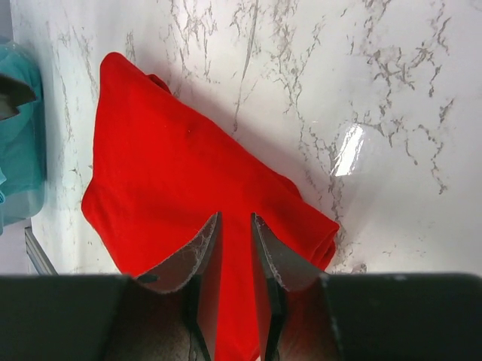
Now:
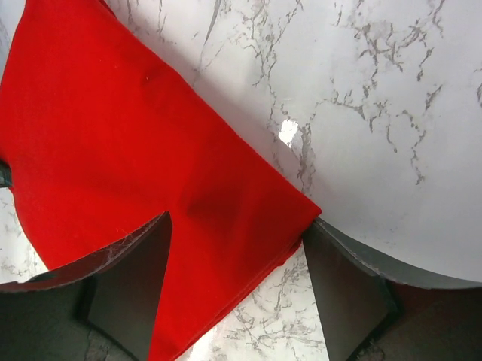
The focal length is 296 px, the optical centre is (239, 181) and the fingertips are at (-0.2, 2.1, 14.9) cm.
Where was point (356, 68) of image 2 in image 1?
[371, 90]
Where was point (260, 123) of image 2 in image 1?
[293, 146]
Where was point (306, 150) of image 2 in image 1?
[333, 166]
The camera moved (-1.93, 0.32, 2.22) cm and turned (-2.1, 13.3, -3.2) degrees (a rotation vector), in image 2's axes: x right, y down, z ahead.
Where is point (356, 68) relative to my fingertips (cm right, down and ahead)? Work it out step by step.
In image 1: (371, 90)
Lens distortion: small
With the camera's turn undone = (371, 90) rotated by (2.1, -13.3, 3.2) degrees = (301, 90)
Disparity in x = 301 - 356 = -55 px
Pixels from centre = 301 - 239 = 62 px
Depth = (focal length * move right - pixels from centre * move ahead) / disparity = (296 * (-1.93) - 62 * 2.22) / (-55) = (-571.28 - 137.64) / (-55) = -708.92 / (-55) = 12.9 cm
Right of the camera = (x - centre x) * depth / focal length = (356 - 239) * 12.9 / 296 = 5.1 cm
Down from the camera = (y - centre y) * depth / focal length = (68 - 181) * 12.9 / 296 = -4.9 cm
Offset = (right, down, depth) - fingertips = (5.1, -4.9, 12.9) - (-0.2, 2.1, 14.9) = (5.3, -7.0, -2.0) cm
Between the fingers? no
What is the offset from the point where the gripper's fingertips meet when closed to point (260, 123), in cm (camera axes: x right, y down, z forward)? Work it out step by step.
In image 1: (293, 146)
Lens distortion: small
With the camera's turn undone = (293, 146) rotated by (2.1, -13.3, 3.2) degrees = (226, 137)
Disparity in x = 226 - 260 = -34 px
Pixels from centre = 226 - 239 = -13 px
Depth = (focal length * move right - pixels from centre * move ahead) / disparity = (296 * (-1.93) - (-13) * 2.22) / (-34) = (-571.28 - (-28.86)) / (-34) = -542.42 / (-34) = 16.0 cm
Right of the camera = (x - centre x) * depth / focal length = (260 - 239) * 16.0 / 296 = 1.1 cm
Down from the camera = (y - centre y) * depth / focal length = (123 - 181) * 16.0 / 296 = -3.1 cm
Offset = (right, down, depth) - fingertips = (1.1, -3.1, 16.0) - (-0.2, 2.1, 14.9) = (1.3, -5.2, 1.1) cm
Between the fingers? no
